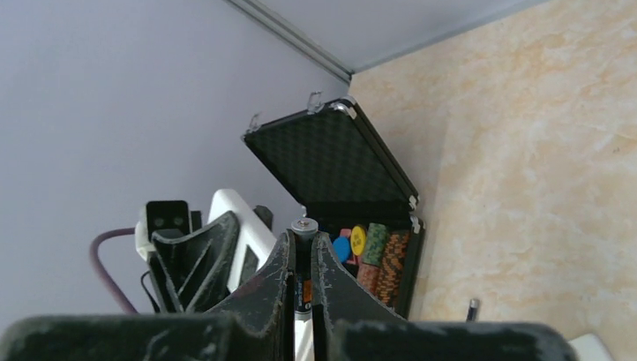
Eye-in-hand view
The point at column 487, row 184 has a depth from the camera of 0.55m.
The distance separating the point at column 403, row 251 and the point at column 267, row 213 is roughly 0.37m.
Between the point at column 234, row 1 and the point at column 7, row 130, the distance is 0.48m.
